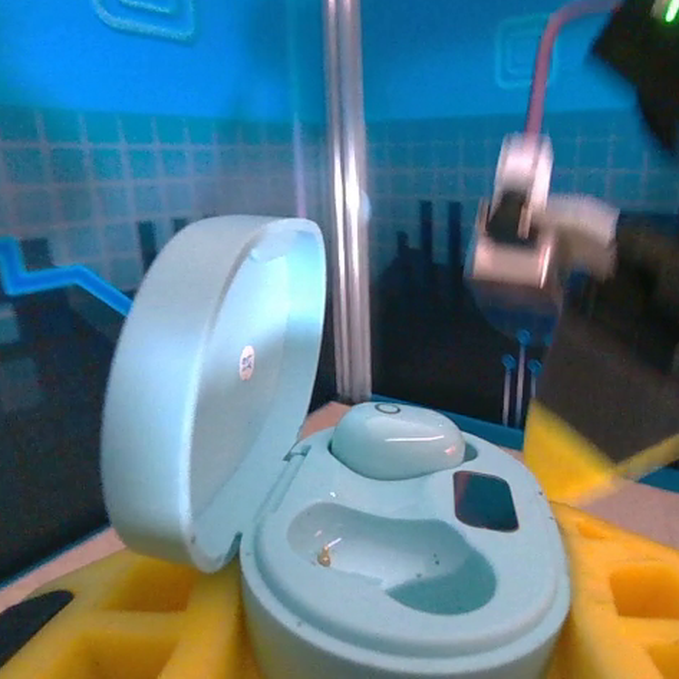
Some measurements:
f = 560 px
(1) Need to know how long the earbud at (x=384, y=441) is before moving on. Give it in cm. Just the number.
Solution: 2.0
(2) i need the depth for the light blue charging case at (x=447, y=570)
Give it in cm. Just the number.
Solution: 6.4
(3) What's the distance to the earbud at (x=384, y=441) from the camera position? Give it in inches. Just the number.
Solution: 3.2
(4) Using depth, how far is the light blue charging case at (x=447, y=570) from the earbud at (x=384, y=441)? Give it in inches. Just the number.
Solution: 0.9
